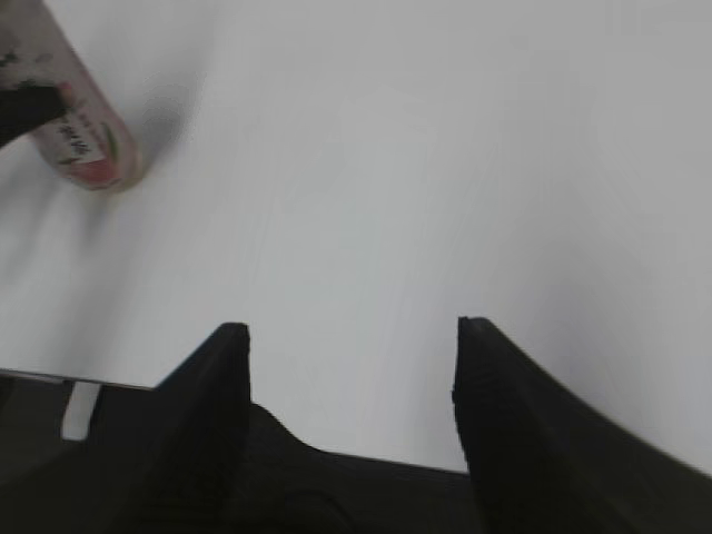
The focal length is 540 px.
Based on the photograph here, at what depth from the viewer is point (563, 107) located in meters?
0.426

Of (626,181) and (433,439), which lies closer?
(433,439)

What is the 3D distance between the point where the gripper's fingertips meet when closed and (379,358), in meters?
0.246

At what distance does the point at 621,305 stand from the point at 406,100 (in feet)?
0.748

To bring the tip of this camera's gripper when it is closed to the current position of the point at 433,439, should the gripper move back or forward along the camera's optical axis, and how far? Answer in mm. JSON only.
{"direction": "forward", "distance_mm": 214}

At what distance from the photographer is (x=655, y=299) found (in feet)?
1.149

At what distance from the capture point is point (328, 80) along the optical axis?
47.7 cm

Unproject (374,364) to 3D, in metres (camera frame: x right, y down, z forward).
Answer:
(0.011, 0.078, 0.361)

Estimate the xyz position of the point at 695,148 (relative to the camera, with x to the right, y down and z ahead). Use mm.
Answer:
(240, -70, 392)

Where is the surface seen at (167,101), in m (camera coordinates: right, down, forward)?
(-0.172, -0.130, 0.494)

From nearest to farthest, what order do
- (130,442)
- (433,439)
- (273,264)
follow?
(130,442), (433,439), (273,264)

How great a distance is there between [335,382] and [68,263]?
0.237 metres

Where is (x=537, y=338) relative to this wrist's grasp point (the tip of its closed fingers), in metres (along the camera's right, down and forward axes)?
(0.116, 0.034, 0.230)

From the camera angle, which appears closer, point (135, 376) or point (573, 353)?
point (573, 353)

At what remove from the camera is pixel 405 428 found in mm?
340

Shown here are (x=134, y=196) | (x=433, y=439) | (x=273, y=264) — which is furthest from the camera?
(x=134, y=196)

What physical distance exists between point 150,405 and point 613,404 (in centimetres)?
31.3

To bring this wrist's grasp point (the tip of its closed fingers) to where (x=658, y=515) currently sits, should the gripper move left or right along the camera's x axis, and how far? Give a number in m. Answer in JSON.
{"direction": "right", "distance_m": 0.032}

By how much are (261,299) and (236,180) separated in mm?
110

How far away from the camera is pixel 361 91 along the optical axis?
0.466 m

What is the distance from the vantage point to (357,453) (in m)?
0.339

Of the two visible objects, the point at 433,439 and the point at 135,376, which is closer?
the point at 433,439

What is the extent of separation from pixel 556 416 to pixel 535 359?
0.927 feet

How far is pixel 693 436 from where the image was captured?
0.314 m

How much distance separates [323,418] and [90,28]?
17.96 inches

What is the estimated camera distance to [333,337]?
1.224ft

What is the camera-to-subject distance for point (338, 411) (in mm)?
351
